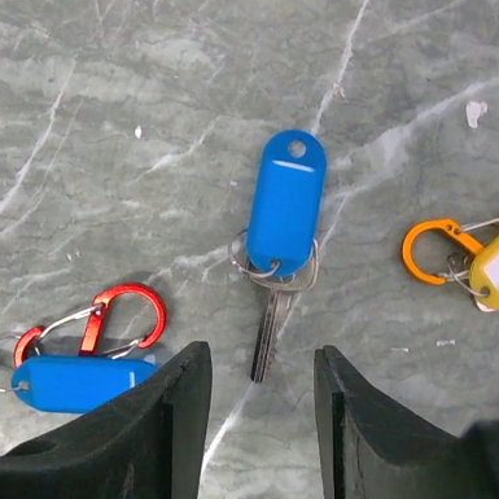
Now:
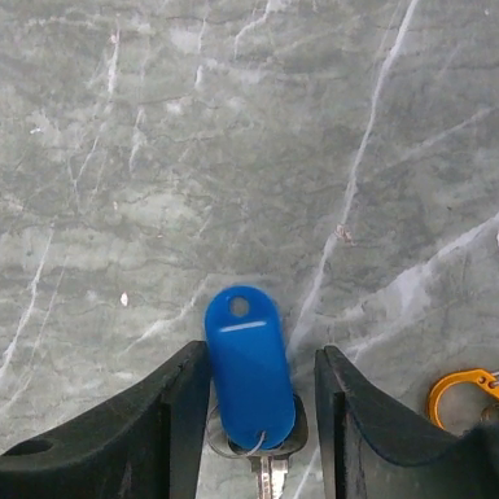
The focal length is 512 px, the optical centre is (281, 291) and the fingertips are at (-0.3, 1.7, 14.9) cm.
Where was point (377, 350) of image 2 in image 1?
[361, 198]
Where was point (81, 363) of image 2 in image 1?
[91, 189]
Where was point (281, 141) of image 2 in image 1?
[290, 4]
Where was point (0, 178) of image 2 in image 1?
[29, 6]
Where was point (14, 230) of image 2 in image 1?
[38, 56]
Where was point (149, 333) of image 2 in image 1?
[159, 165]
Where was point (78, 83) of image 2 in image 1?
out of view
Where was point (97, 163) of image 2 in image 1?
[123, 4]
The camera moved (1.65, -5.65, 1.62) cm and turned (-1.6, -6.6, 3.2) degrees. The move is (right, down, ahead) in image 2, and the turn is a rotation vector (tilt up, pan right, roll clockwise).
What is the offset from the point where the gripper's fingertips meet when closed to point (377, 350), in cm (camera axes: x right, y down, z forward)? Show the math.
In image 1: (361, 198)
Lens distortion: small
Corrected for the turn = (361, 198) rotated by (1.6, 6.6, -3.2) degrees = (417, 175)
Parallax in y = 175 - 350 = -175 px
Pixels from centre = 175 - 291 = -116 px
Depth = (focal length * move down - pixels from centre * move ahead) / parallax = (512 * (-5.65) - (-116) * 1.62) / (-175) = (-2892.8 - (-187.92)) / (-175) = -2704.88 / (-175) = 15.5 cm
Right of the camera = (x - centre x) * depth / focal length = (377 - 281) * 15.5 / 512 = 2.9 cm
Down from the camera = (y - centre y) * depth / focal length = (350 - 291) * 15.5 / 512 = 1.8 cm
From the fingertips = (right, down, depth) - fingertips = (2.9, 1.8, 15.5) - (-0.3, 1.7, 14.9) = (3.2, 0.1, 0.6) cm
Would closing now pinch that exact spot? maybe
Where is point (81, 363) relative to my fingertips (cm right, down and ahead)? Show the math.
In image 1: (91, 189)
Lens distortion: small
Corrected for the turn = (91, 189) rotated by (1.6, 6.6, -3.2) degrees = (149, 187)
Parallax in y = 187 - 363 = -176 px
Pixels from centre = 187 - 291 = -104 px
Depth = (focal length * move down - pixels from centre * move ahead) / parallax = (512 * (-5.65) - (-104) * 1.62) / (-176) = (-2892.8 - (-168.48)) / (-176) = -2724.32 / (-176) = 15.5 cm
Right of the camera = (x - centre x) * depth / focal length = (81 - 281) * 15.5 / 512 = -6.1 cm
Down from the camera = (y - centre y) * depth / focal length = (363 - 291) * 15.5 / 512 = 2.2 cm
From the fingertips = (right, down, depth) - fingertips = (-6.1, 2.2, 15.5) - (-0.3, 1.7, 14.9) = (-5.8, 0.5, 0.6) cm
Would closing now pinch that exact spot? no
